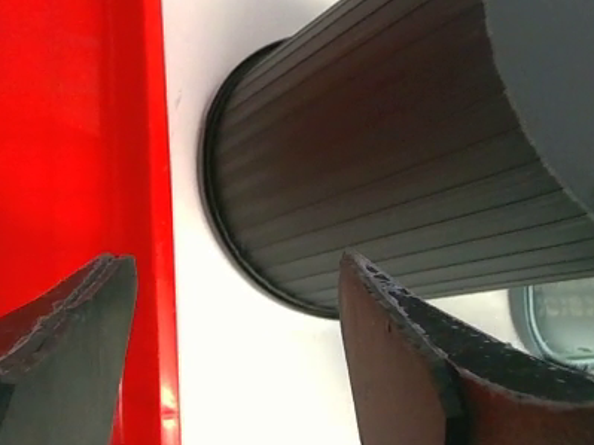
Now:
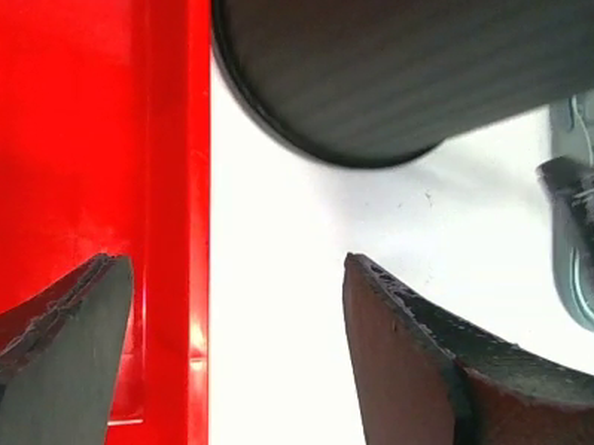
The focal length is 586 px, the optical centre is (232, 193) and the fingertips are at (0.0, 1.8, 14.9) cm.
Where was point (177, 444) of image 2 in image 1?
out of view
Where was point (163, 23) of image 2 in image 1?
[126, 103]
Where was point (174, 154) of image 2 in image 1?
[140, 225]
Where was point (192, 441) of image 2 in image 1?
out of view
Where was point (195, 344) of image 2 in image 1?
[166, 403]
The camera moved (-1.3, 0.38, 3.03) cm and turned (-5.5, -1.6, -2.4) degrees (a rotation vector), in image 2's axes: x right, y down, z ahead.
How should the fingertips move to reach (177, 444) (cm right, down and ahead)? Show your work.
Match in image 1: out of view, so can't triangulate
Estimated depth: about 31.4 cm
Right of the camera = (x - centre x) * depth / focal length = (177 - 232) * 31.4 / 586 = -2.9 cm
Down from the camera = (y - centre y) * depth / focal length = (444 - 193) * 31.4 / 586 = 13.4 cm
Offset = (right, down, depth) - fingertips = (-2.9, 13.4, 31.4) - (0.0, 1.8, 14.9) = (-2.9, 11.6, 16.5) cm
Would the fingertips close on that exact spot? no
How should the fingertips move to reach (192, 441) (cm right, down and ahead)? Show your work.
Match in image 1: out of view, so can't triangulate
Estimated depth: about 30.9 cm
Right of the camera = (x - centre x) * depth / focal length = (192 - 232) * 30.9 / 586 = -2.1 cm
Down from the camera = (y - centre y) * depth / focal length = (441 - 193) * 30.9 / 586 = 13.1 cm
Offset = (right, down, depth) - fingertips = (-2.1, 13.1, 30.9) - (0.0, 1.8, 14.9) = (-2.1, 11.3, 16.0) cm
Would the fingertips close on that exact spot? no
